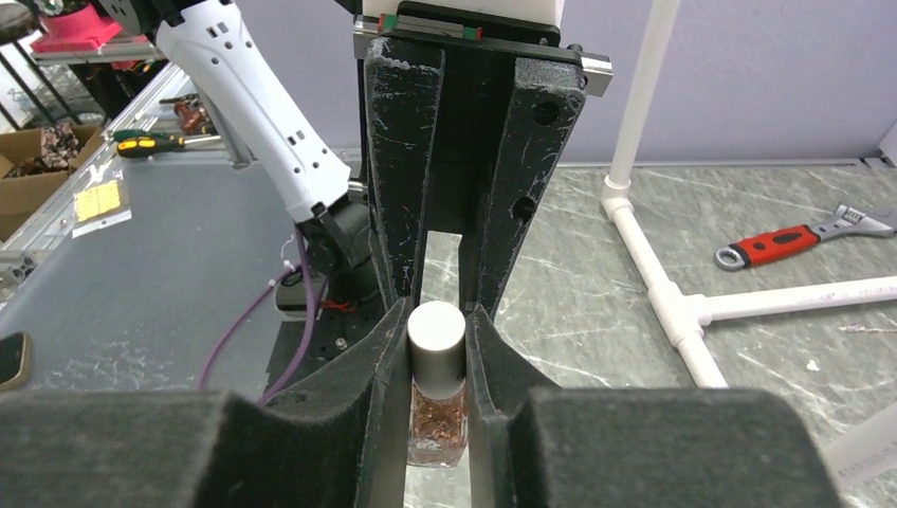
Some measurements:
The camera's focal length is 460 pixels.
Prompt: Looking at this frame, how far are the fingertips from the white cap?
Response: ~2.6 cm

